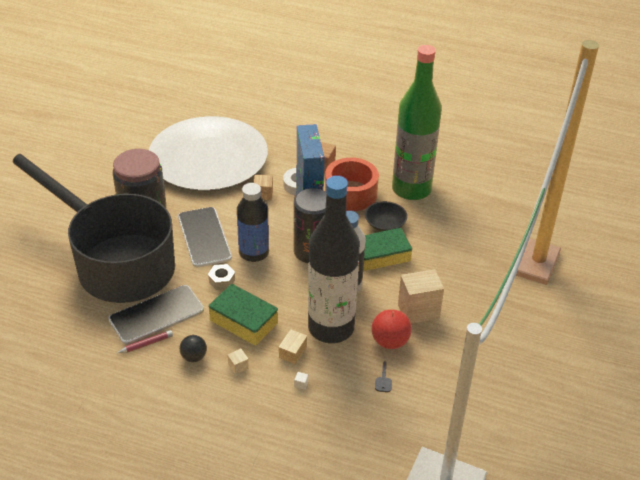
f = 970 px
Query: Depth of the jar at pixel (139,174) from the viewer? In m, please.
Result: approx. 1.67 m
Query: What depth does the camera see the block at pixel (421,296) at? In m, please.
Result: approx. 1.54 m
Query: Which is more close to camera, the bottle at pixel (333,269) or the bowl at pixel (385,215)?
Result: the bottle
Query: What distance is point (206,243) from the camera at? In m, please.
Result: approx. 1.70 m
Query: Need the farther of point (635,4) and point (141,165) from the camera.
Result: point (635,4)
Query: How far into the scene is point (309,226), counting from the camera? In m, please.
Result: approx. 1.61 m
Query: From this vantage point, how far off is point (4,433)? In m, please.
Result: approx. 1.41 m
